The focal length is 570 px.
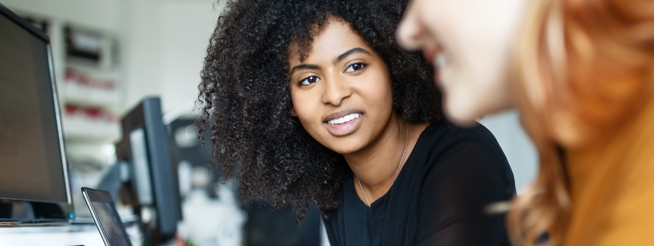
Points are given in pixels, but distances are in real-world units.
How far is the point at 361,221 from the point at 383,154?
0.15 metres

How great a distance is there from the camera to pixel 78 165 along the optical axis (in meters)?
4.75

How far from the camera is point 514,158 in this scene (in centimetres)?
243

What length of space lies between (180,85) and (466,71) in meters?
5.14

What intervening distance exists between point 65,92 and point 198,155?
5.01ft

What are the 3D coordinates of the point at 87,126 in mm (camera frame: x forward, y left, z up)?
(4856, 2007, -33)

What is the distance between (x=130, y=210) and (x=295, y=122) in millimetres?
1335

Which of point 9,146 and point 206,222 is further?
point 206,222

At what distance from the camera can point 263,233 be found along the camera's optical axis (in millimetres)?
2894

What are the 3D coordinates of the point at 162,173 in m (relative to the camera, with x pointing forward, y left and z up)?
(1.57, 0.45, -0.14)

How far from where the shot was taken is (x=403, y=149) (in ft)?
3.75

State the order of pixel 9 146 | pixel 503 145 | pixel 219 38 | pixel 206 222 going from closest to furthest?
pixel 9 146
pixel 219 38
pixel 503 145
pixel 206 222

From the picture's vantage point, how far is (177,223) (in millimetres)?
1640

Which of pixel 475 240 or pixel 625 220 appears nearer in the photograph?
pixel 625 220

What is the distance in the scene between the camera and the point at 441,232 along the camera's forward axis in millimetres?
912

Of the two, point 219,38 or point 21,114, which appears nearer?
point 21,114

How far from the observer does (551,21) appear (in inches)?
15.2

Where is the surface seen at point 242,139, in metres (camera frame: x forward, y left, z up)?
(1.30, 0.19, -0.04)

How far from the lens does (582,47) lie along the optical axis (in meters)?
0.38

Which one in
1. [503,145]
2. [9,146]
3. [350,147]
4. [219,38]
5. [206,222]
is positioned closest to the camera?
[9,146]

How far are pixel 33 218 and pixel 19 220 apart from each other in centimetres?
4

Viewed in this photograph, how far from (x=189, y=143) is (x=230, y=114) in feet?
9.76

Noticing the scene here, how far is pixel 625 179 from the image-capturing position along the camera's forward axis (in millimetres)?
349
